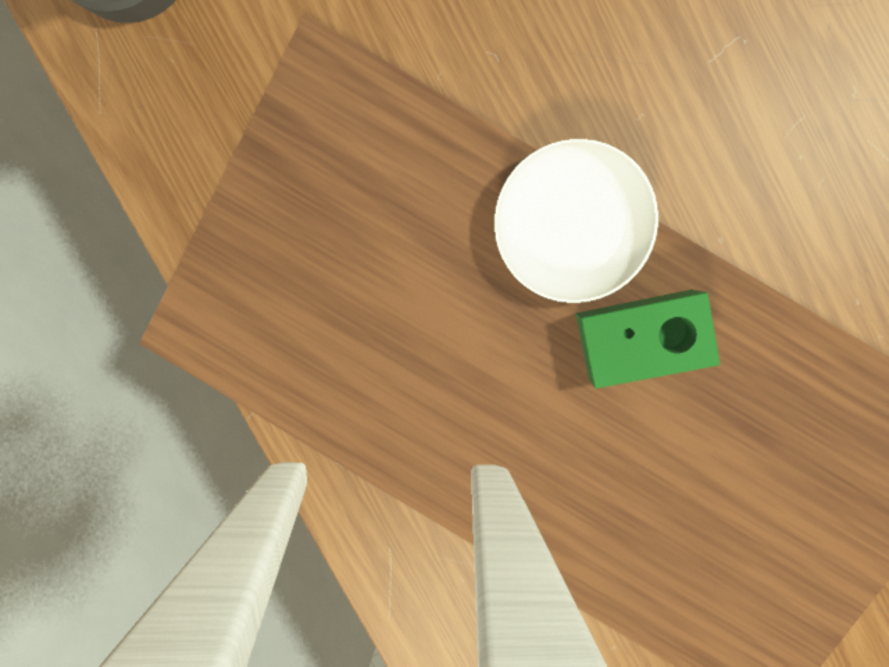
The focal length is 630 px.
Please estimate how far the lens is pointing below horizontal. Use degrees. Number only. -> 81
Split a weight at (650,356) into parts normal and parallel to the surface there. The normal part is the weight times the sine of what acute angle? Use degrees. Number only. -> 90
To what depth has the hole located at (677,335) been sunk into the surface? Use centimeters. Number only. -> 2.2
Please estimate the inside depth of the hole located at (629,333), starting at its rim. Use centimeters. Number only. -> 0.6
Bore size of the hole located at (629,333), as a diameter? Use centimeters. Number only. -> 0.6
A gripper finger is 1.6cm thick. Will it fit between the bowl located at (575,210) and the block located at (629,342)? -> no
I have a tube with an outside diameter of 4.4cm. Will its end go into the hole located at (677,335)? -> no
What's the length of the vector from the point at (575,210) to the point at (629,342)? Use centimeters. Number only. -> 8.3
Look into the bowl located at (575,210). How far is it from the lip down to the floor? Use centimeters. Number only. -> 1.9
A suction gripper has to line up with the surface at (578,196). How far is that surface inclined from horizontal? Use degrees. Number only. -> 0
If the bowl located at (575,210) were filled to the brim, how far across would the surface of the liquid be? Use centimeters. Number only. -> 8.7
